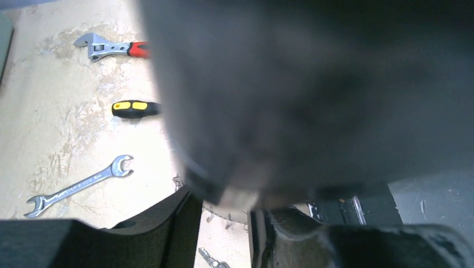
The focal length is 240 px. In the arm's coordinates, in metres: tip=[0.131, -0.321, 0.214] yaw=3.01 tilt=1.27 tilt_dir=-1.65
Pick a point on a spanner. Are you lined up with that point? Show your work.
Spanner: at (114, 170)
Where the gripper would land if lowered vertically: (253, 213)
Offset right in the image ≈ -0.213 m
Offset up in the image ≈ 0.064 m
Image right, in the arm's axes = (cos(yaw), sin(yaw)) = (cos(3.01), sin(3.01)) = (-0.991, 0.131)
Image up, in the arm's axes = (-sin(yaw), cos(yaw)) = (-0.131, -0.991)
Move = offset right * image right + offset up * image up = -0.213 * (-0.991, 0.131) + 0.064 * (-0.131, -0.991) = (0.203, -0.091) m
Target = tip + move = (0.131, -0.321) + (0.203, -0.091) = (0.334, -0.412) m
Distance to move = sqrt(0.203^2 + (-0.091)^2) = 0.222 m
Lined up (within 0.02 m)? 0.222 >= 0.02, so no
